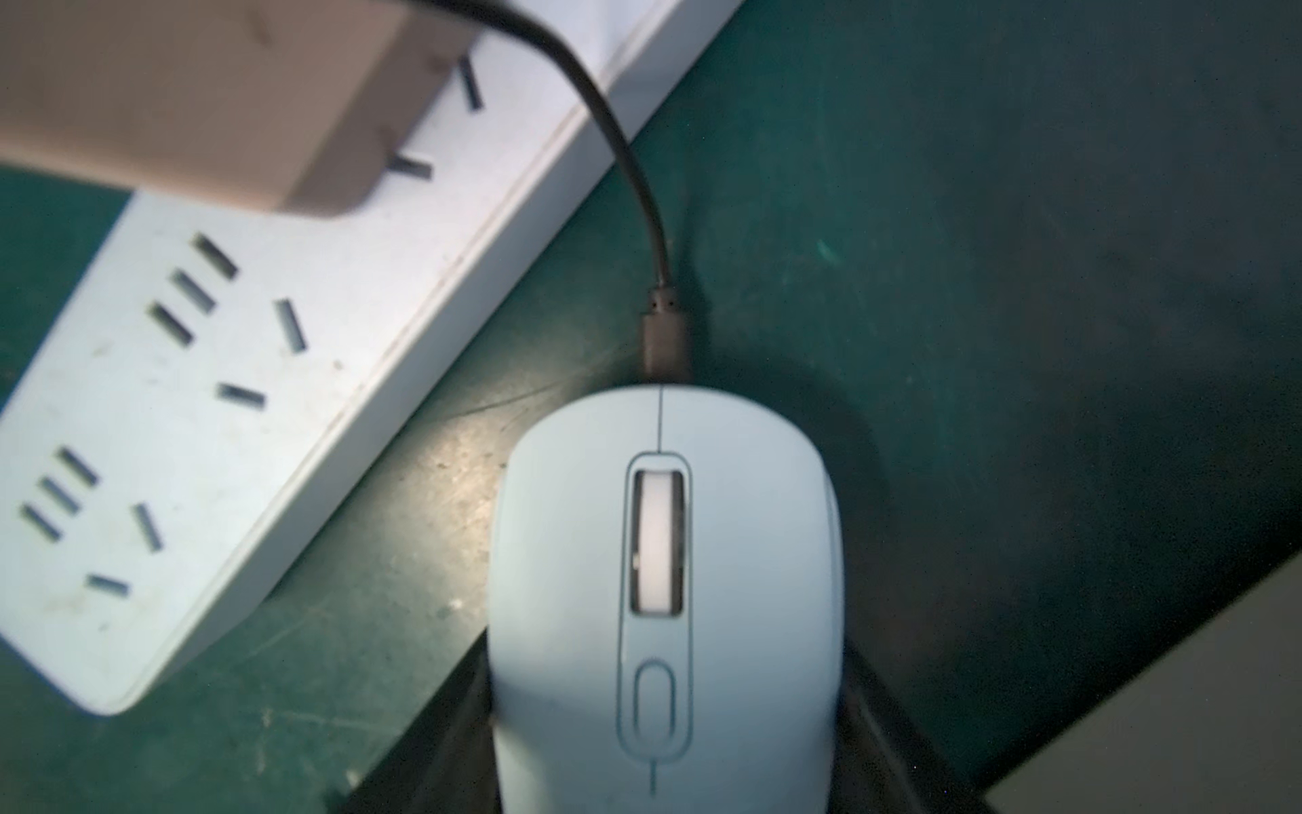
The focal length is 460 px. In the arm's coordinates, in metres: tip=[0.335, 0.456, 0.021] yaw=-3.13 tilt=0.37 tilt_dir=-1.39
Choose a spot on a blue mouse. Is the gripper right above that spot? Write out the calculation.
Blue mouse: at (662, 600)
Spot straight below the gripper: (653, 648)
Error right in the picture ~ 0.003 m
Error up in the picture ~ 0.022 m
Picture right, in the arm's axes = (cos(yaw), sin(yaw)) = (cos(-3.13), sin(-3.13)) = (-1.000, -0.012)
Picture up, in the arm's axes = (-sin(yaw), cos(yaw)) = (0.012, -1.000)
Move = error right * picture right + error up * picture up = 0.003 * (-1.000, -0.012) + 0.022 * (0.012, -1.000) = (-0.003, -0.022) m
New position = tip + move = (0.335, 0.456) + (-0.003, -0.022) = (0.332, 0.434) m
Distance to move = sqrt((-0.003)**2 + (-0.022)**2) = 0.022 m
Lined up (within 0.02 m)? 0.022 >= 0.02, so no
